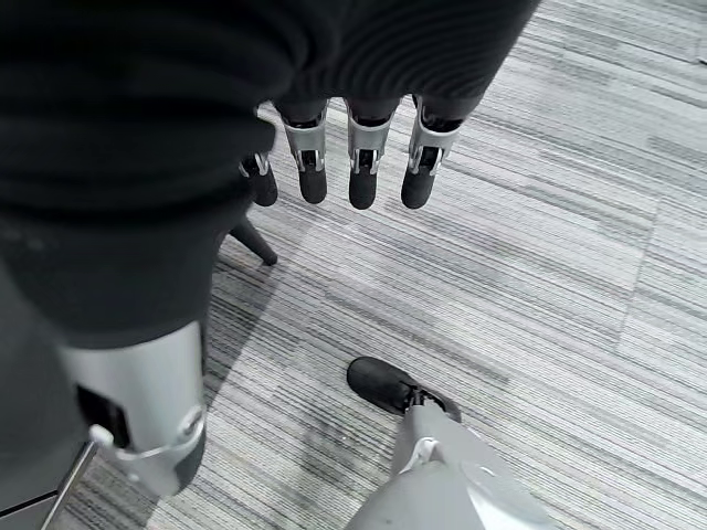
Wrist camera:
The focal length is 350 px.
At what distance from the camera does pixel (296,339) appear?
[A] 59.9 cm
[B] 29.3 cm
A
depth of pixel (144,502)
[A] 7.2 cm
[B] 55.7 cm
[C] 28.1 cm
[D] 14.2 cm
B
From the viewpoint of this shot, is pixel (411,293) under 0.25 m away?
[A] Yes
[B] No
B
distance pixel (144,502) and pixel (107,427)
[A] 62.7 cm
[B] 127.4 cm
A
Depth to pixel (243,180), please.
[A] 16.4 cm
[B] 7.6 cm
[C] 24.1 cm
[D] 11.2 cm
B
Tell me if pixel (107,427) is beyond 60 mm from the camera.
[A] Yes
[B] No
A
